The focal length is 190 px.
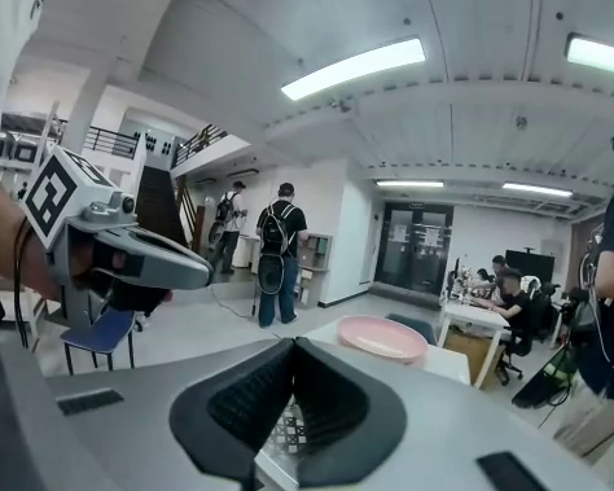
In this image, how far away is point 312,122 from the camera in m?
2.301

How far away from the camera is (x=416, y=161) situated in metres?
3.126

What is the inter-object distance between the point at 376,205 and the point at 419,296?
2664mm

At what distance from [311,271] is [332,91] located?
2619 millimetres

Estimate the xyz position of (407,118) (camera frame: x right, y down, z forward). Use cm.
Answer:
(129.7, -162.5, 208.6)

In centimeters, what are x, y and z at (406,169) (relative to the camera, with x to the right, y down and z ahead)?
(193.7, -148.7, 343.1)

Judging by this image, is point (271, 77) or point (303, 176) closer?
point (271, 77)

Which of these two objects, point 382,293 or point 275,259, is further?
point 382,293

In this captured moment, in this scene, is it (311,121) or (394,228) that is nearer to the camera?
(311,121)

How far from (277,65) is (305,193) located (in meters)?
2.456

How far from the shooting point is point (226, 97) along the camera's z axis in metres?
2.118

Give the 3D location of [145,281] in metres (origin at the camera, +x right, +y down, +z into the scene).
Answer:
(-0.130, 0.030, 0.128)

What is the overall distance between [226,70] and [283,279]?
2566mm

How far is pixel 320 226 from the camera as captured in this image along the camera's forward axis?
3.596 metres

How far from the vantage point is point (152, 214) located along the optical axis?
4.512 metres

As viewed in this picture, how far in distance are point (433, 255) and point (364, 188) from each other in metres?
2.581

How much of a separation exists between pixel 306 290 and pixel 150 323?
7.685 ft

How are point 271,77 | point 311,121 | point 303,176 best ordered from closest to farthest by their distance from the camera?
point 271,77
point 311,121
point 303,176

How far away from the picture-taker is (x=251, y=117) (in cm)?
259.7

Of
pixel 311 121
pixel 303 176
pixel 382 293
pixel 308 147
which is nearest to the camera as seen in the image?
pixel 311 121

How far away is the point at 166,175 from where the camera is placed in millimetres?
6131

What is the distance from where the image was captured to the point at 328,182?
357.2 centimetres

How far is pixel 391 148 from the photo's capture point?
9.576ft
